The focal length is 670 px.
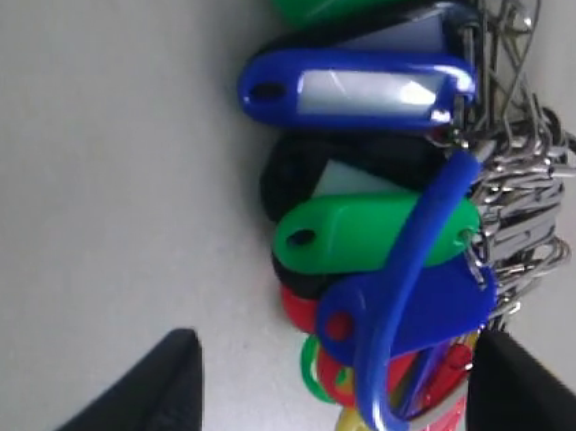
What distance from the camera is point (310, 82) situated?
0.123 metres

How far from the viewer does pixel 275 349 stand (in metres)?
0.180

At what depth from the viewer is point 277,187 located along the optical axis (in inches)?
5.47

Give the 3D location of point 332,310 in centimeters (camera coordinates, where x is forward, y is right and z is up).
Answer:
(15.1, 1.0, -2.1)

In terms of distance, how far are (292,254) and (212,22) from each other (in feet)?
0.165

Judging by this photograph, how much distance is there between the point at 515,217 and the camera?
177mm

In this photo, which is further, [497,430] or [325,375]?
[325,375]

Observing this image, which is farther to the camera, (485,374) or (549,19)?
(549,19)

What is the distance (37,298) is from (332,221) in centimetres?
5.9

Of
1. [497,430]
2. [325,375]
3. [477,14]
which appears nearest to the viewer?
[497,430]

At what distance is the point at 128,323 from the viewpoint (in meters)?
0.151

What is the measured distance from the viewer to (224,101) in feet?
0.443

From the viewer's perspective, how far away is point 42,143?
0.122m

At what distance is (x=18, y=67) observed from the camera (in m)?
0.114

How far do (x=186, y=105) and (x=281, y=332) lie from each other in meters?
0.072

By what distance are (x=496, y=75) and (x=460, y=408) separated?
4.36 inches

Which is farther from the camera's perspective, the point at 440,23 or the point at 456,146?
the point at 456,146

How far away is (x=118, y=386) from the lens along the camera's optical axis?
96 millimetres

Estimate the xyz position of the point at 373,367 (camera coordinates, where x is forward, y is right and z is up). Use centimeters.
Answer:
(13.7, 1.7, -3.1)

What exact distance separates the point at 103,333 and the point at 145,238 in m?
0.024

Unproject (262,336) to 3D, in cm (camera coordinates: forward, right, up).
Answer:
(17.5, -0.6, -3.1)

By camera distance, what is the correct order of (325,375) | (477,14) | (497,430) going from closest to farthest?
(497,430), (477,14), (325,375)
